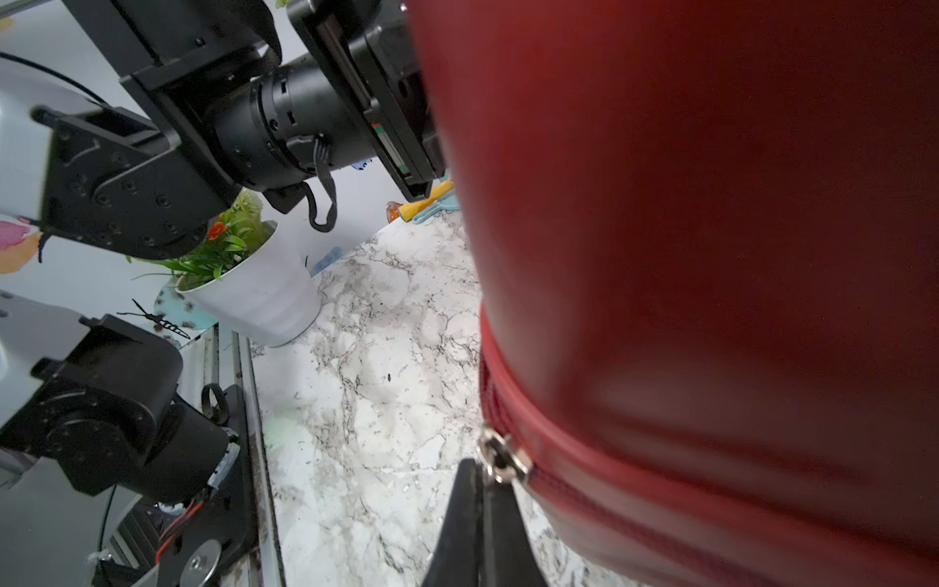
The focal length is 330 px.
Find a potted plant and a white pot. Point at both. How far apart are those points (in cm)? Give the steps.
Potted plant: pixel (242, 276), depth ≈ 35.2 cm
White pot: pixel (262, 298), depth ≈ 37.5 cm
Gap in the image plane ≈ 2.4 cm
Depth gap = 37.5 - 35.2 = 2.3 cm
Distance = √(gap in the image plane² + depth gap²) = √(2.4² + 2.3²) = 3.3 cm
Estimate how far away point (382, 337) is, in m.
0.37
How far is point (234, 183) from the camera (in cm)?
19.1
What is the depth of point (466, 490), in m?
0.08
